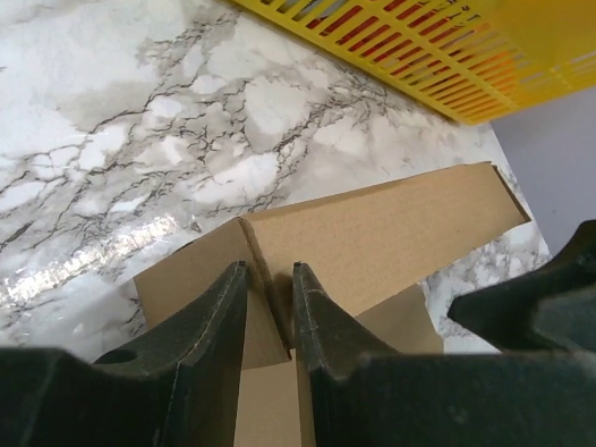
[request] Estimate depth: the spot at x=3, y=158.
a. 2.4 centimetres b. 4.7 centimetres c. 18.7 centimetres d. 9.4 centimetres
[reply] c. 18.7 centimetres
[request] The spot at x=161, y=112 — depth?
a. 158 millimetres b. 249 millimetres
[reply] b. 249 millimetres
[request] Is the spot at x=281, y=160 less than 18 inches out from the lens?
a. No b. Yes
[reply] b. Yes
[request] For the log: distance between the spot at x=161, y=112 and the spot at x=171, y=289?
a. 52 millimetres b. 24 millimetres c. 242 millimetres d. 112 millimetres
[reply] d. 112 millimetres
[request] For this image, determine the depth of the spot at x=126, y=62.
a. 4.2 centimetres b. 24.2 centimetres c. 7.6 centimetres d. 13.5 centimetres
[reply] b. 24.2 centimetres
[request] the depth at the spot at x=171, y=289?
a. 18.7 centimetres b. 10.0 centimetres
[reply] a. 18.7 centimetres
